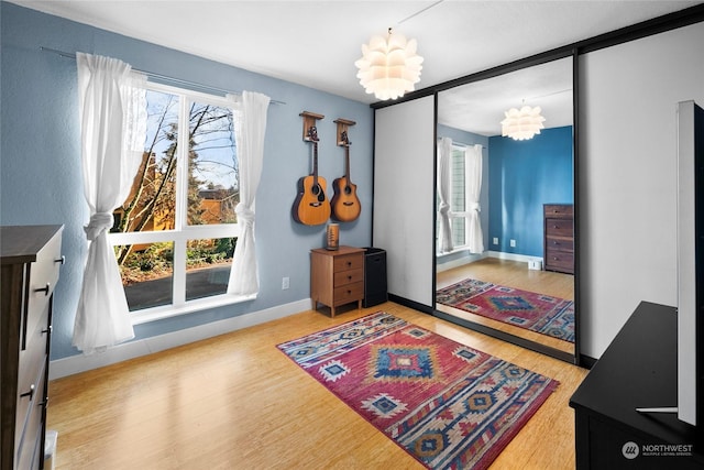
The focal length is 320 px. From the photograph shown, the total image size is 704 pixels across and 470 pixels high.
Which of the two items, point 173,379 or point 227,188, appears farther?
point 227,188

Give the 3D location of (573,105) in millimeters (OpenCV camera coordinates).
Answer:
(1702, -997, 2422)

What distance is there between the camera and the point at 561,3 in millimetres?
1991

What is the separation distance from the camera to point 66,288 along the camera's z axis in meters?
2.21

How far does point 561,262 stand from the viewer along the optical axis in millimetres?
2578

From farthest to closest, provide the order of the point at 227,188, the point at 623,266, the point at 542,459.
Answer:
the point at 227,188 → the point at 623,266 → the point at 542,459

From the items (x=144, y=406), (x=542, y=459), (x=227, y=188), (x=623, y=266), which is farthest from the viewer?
(x=227, y=188)

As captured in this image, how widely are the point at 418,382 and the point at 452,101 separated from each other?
2682mm

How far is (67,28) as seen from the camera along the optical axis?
2.18 metres

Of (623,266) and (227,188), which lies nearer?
(623,266)

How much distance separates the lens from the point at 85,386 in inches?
82.4

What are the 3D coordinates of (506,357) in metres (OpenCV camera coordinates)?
(1.25, 0.98, 2.54)

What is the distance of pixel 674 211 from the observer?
209 centimetres

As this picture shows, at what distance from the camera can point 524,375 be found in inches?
88.7

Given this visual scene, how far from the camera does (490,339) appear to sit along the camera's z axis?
2.88 m

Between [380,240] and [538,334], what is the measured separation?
2.00 meters

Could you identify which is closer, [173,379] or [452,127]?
[173,379]

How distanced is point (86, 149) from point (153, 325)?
55.5 inches

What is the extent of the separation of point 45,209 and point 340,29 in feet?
7.87

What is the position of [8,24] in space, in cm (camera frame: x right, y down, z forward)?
(-217, -133, 199)

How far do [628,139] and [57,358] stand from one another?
427 cm

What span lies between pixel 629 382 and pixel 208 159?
3.13 meters

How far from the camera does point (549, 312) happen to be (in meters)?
2.79
